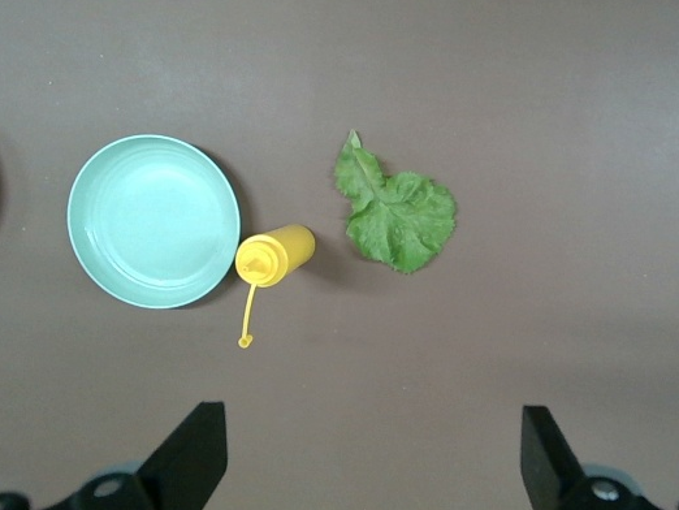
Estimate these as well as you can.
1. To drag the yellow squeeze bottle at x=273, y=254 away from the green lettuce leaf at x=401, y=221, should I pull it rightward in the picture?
no
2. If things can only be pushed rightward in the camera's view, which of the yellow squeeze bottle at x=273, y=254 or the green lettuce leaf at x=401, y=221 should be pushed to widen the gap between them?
the green lettuce leaf
